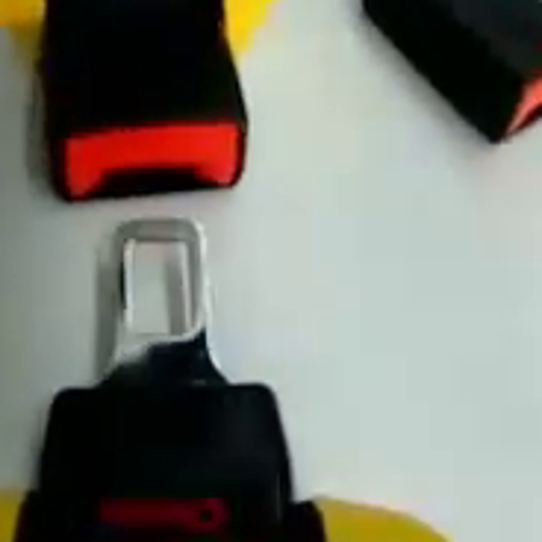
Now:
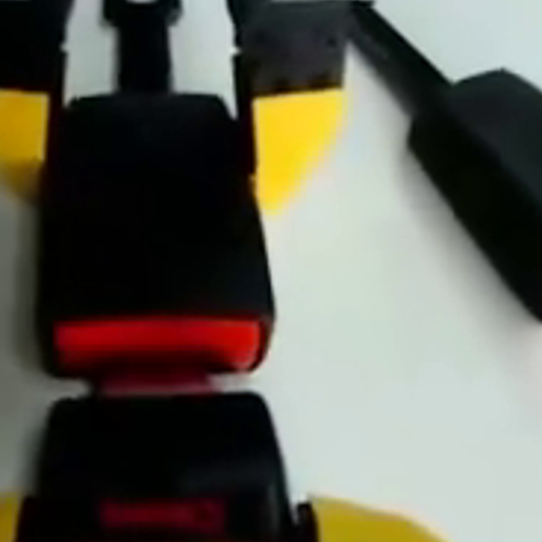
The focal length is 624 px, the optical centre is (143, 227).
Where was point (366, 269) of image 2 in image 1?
[329, 104]
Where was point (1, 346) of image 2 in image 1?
[14, 179]
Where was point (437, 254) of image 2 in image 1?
[393, 93]
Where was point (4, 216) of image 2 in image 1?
[8, 79]
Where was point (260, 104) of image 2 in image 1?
out of view
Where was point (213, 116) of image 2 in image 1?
out of view
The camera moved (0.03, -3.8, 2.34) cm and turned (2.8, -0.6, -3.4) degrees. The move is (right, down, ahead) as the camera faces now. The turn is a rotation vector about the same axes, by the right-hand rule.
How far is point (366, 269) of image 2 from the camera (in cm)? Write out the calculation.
In image 1: (329, 104)
Lens distortion: too large to triangulate
Depth by eye ≈ 16.6 cm
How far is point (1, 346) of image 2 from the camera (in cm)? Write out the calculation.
In image 1: (14, 179)
Lens distortion: small
Corrected for the turn = (14, 179) rotated by (-2.8, 0.6, 3.4) degrees = (23, 202)
Disparity in y = 202 - 346 = -144 px
Pixels from centre = 202 - 227 = -25 px
Depth = (focal length × move down - pixels from centre × move ahead) / disparity = (624 × (-3.8) - (-25) × 2.34) / (-144) = (-2371.2 - (-58.5)) / (-144) = -2312.7 / (-144) = 16.1 cm
